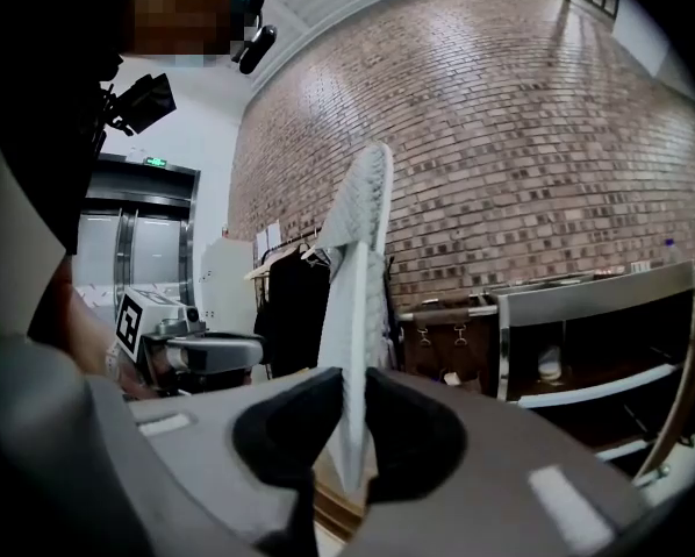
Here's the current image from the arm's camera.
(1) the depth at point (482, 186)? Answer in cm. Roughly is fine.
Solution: Looks like 70 centimetres.
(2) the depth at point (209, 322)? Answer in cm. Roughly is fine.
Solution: Looks like 175 centimetres.
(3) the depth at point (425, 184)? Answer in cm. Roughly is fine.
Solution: Looks like 87 centimetres.
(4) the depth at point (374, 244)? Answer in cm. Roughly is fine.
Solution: Looks like 12 centimetres.
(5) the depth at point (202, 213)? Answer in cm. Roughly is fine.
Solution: Looks like 212 centimetres.
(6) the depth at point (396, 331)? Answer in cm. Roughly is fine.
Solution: Looks like 73 centimetres.
